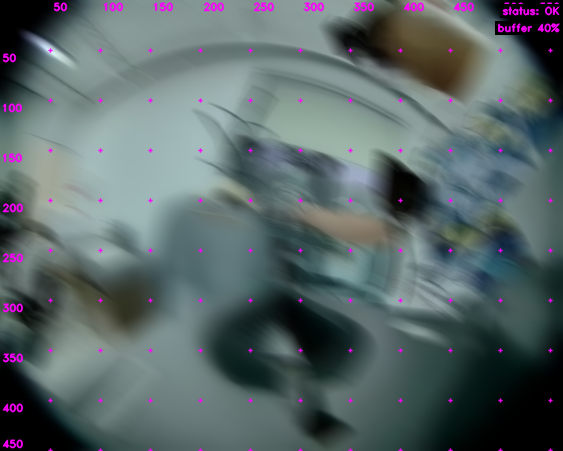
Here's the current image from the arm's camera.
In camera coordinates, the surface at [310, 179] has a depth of 1.078 m.
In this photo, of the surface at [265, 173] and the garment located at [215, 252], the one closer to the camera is the garment located at [215, 252].
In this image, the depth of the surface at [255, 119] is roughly 0.921 m.
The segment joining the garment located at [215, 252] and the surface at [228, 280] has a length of 0.127 m.
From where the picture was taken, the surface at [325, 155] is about 0.969 m away.
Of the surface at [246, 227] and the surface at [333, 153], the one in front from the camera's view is the surface at [246, 227].
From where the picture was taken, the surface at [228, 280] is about 0.498 m away.
